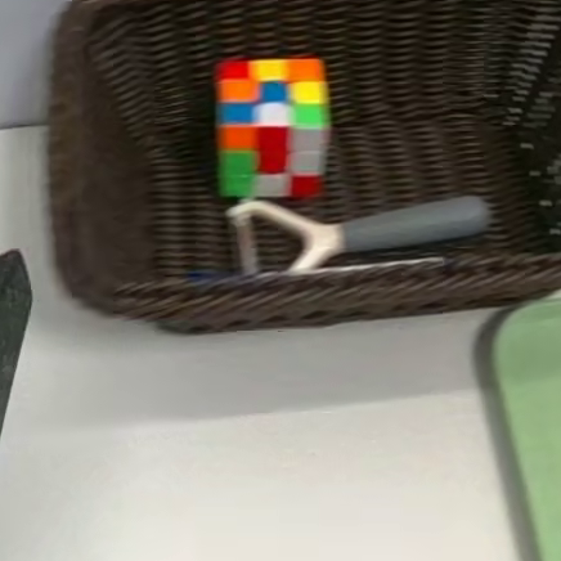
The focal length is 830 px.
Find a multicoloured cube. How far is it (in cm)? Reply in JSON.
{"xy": [269, 89], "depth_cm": 45.7}
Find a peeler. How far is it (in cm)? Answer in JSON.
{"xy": [440, 220], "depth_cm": 45.4}
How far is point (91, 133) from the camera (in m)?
0.417
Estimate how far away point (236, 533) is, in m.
0.410
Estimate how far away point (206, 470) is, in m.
0.426
